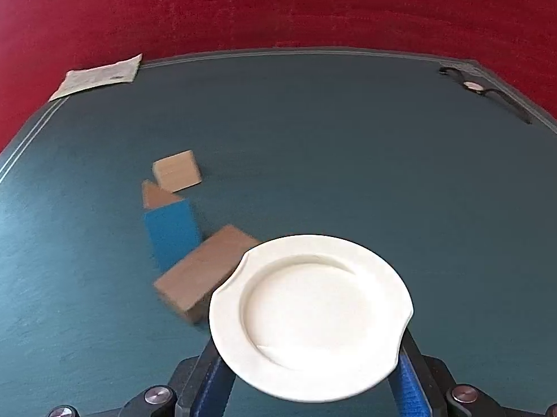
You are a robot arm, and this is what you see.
Comparing the blue block with the teal table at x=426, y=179, the nearer to the camera is the blue block.
The small white plate lies at roughly 11.2 centimeters from the camera.
To fit around the small white plate, the fingers should spread 6.2 centimeters.
